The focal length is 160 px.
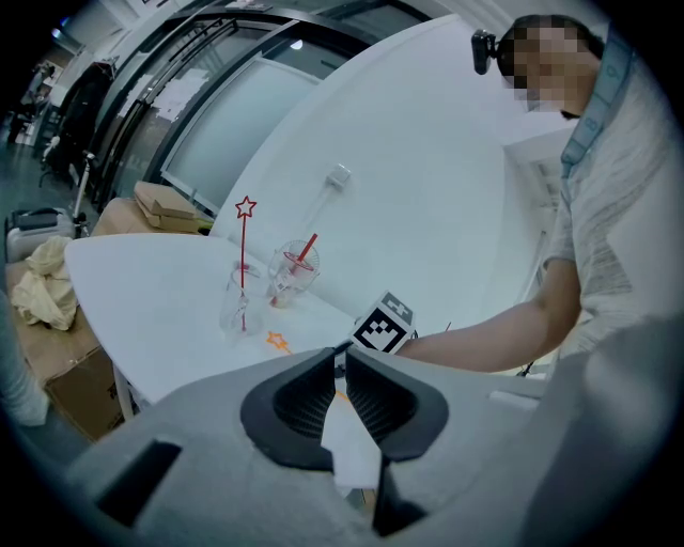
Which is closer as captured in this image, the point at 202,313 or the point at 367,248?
the point at 202,313

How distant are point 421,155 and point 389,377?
0.981 meters

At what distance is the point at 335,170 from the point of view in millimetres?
637

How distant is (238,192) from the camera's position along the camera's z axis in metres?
0.589

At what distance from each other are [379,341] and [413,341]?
50 mm

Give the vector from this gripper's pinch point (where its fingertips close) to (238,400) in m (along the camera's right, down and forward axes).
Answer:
(-0.048, -0.003, -0.064)

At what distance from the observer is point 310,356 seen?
94 millimetres

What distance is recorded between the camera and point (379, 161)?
672mm

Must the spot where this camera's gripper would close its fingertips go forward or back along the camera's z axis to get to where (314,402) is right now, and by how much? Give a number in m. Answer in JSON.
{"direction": "back", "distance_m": 0.031}

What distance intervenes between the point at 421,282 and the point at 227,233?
100.2 cm

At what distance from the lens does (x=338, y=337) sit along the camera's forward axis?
465mm

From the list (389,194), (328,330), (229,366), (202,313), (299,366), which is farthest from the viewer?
(389,194)

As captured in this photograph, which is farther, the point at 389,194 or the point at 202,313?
the point at 389,194

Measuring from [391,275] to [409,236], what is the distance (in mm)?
217

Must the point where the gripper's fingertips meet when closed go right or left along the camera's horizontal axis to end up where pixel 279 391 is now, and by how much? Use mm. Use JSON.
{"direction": "left", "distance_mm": 34}

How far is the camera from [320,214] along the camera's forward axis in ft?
2.262

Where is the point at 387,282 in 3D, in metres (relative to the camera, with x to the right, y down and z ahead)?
(0.233, 0.065, 0.806)

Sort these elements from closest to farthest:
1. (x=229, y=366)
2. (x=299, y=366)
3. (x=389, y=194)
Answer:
(x=299, y=366) → (x=229, y=366) → (x=389, y=194)

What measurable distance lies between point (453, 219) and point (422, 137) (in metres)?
0.486

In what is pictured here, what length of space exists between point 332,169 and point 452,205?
68.2 centimetres

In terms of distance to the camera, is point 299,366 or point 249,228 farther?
point 249,228

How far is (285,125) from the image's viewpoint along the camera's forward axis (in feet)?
1.811

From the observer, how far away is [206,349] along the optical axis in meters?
0.182

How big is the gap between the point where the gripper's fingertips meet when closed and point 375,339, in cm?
10.5

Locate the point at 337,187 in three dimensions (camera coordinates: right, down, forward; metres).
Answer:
(-0.021, -0.369, 0.675)

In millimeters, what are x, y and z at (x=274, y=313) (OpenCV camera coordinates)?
(-170, 110, 382)

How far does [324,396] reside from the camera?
90 mm
